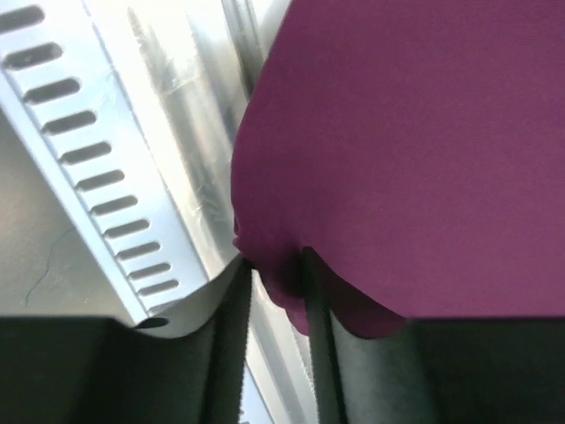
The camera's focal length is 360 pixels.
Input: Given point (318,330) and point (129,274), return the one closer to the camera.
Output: Point (318,330).
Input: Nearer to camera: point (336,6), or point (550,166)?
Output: Point (336,6).
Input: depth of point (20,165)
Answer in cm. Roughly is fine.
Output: 13 centimeters.
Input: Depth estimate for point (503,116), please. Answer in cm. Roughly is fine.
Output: 15 centimeters.
